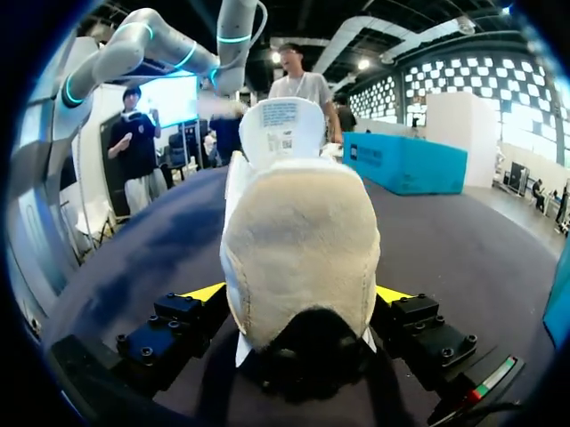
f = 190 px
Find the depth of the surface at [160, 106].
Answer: Approximately 1360 mm.
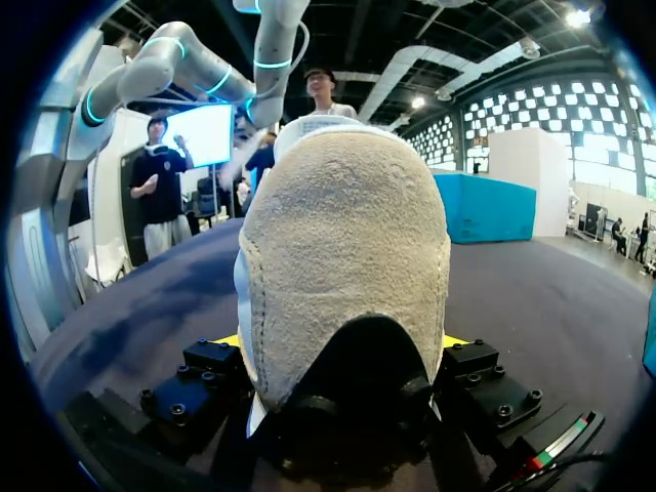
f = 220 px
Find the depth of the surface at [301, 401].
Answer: Approximately 49 mm.
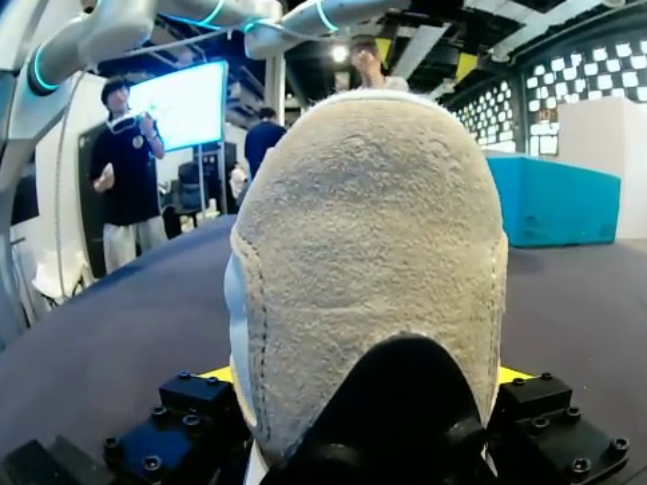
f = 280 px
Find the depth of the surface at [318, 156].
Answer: Approximately 59 mm.
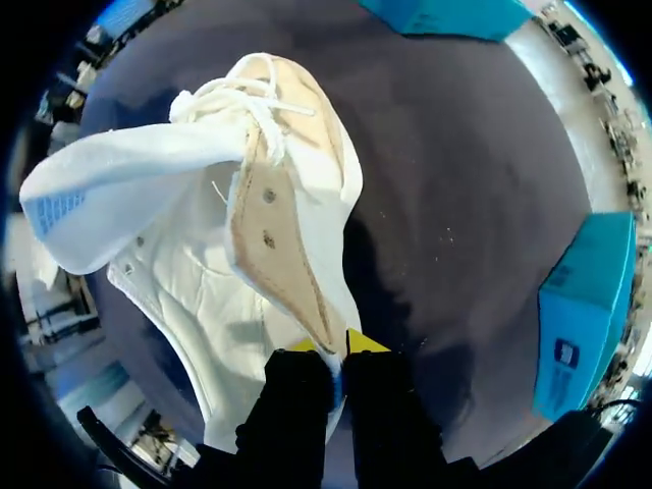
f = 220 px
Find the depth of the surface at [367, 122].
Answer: Approximately 181 mm.
